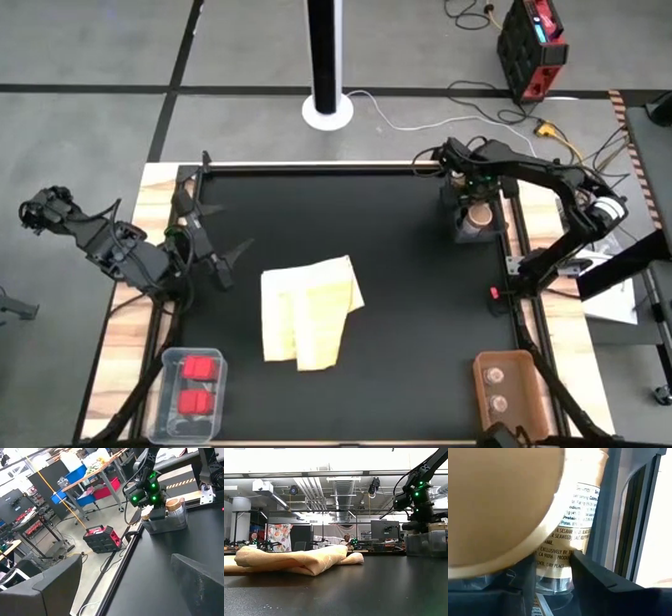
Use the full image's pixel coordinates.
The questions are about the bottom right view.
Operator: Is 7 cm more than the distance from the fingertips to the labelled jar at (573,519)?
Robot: Yes.
